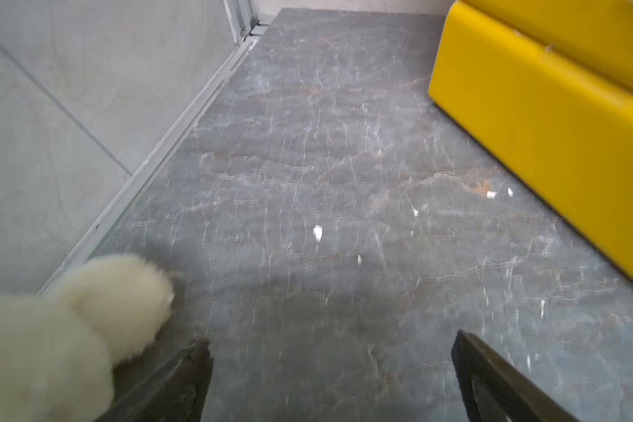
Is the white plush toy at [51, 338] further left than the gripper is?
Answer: yes
